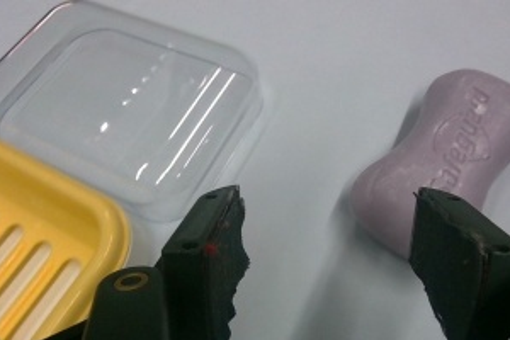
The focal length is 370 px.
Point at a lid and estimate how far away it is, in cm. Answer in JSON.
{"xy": [123, 97], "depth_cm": 20.3}
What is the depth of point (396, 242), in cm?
14.0
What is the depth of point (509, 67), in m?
0.20
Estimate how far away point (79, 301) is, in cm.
12.5
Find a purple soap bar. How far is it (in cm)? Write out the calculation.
Position in the image: (478, 126)
Edges: (409, 132), (484, 194)
Size in the image = √((484 − 409)² + (194 − 132)²) = 97 px
Actual size ≈ 3.8 cm
Depth = focal length × actual size ÷ size in the image = 370 × 3.8 ÷ 97 = 14.5 cm
